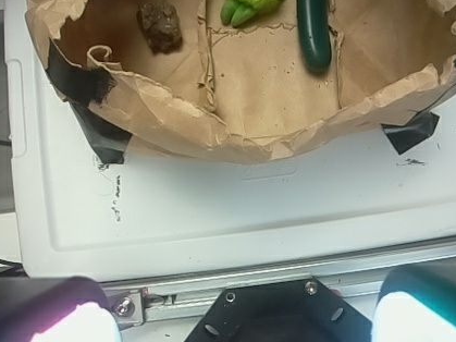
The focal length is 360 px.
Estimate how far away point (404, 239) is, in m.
0.276
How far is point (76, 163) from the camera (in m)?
0.291
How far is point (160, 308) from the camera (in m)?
0.281
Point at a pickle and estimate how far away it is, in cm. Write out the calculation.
Position in the image: (313, 23)
Opposite edges: (297, 26), (327, 24)
Size in the image = √((327 - 297)² + (26 - 24)²) = 30 px
Actual size ≈ 2.4 cm
Distance from the camera = focal length × actual size / size in the image = 360 × 2.4 / 30 = 28.8 cm
